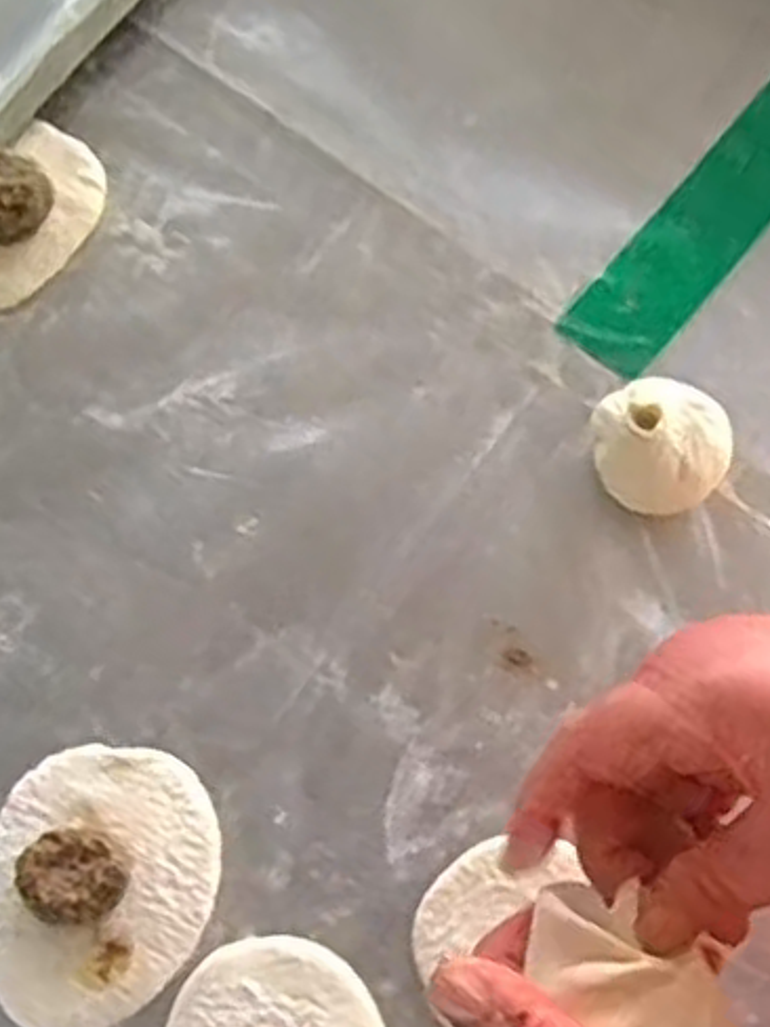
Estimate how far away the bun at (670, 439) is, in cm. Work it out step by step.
Edge pixels: (589, 447), (734, 447)
True span ~ 5.9 cm
Span in pixels = 734 - 589 = 145 px
Focal length ~ 1290 px
Distance from the camera = focal length * true span / span in pixels = 1290 * 5.9 / 145 = 52.5 cm
